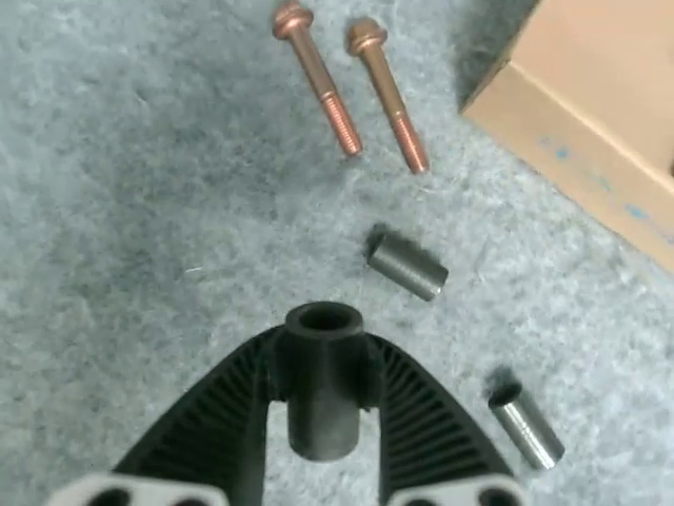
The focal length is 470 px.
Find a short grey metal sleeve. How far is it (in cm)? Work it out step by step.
Position in the image: (513, 406)
Opposite edges: (510, 438), (543, 416)
Size in the image = sqrt((543 - 510)^2 + (438 - 416)^2) = 40 px
Physical size: about 1.7 cm
Distance = focal length * physical size / size in the image = 470 * 1.7 / 40 = 20.0 cm
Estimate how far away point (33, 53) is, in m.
0.215
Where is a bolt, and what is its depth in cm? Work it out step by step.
Position in the image: (365, 36)
Opposite edges: (360, 20), (406, 162)
Size in the image = sqrt((406 - 360)^2 + (162 - 20)^2) = 149 px
Physical size: about 6.9 cm
Distance = focal length * physical size / size in the image = 470 * 6.9 / 149 = 21.8 cm
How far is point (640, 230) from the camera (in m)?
0.227
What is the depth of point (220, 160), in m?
0.220
